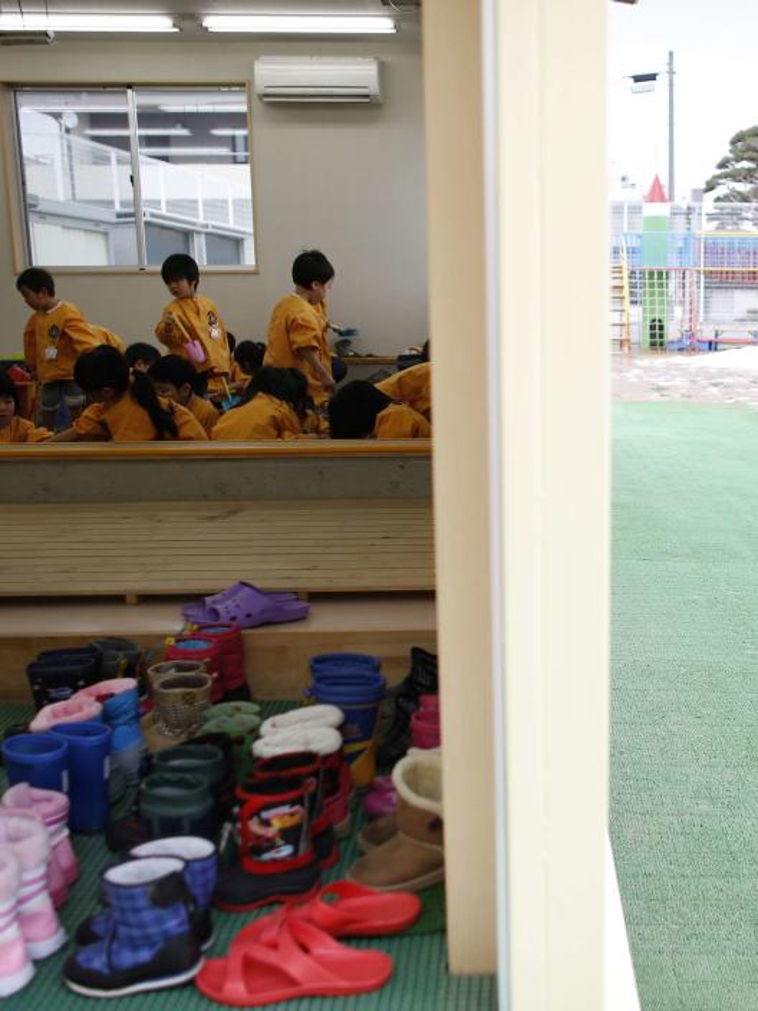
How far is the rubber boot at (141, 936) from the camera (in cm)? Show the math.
Edges: (133, 858), (132, 994)
Actual size: about 20.3 cm
Apparent size = sqrt((133 - 132)^2 + (994 - 858)^2) = 136 px
Focal length: about 1120 px
Depth = focal length * actual size / apparent size = 1120 * 20.3 / 136 = 167.2 cm
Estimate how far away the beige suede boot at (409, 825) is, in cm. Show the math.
Edges: (412, 749), (412, 891)
Actual size: about 24.1 cm
Apparent size = 891 - 749 = 142 px
Depth = focal length * actual size / apparent size = 1120 * 24.1 / 142 = 190.1 cm
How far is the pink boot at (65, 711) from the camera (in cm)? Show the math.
Edges: (29, 723), (101, 705)
Actual size: about 14.8 cm
Apparent size = sqrt((101 - 29)^2 + (723 - 705)^2) = 74 px
Depth = focal length * actual size / apparent size = 1120 * 14.8 / 74 = 224.0 cm
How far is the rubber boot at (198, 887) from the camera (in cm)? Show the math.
Edges: (78, 925), (214, 925)
Actual size: about 22.1 cm
Apparent size = 214 - 78 = 136 px
Depth = focal length * actual size / apparent size = 1120 * 22.1 / 136 = 182.0 cm
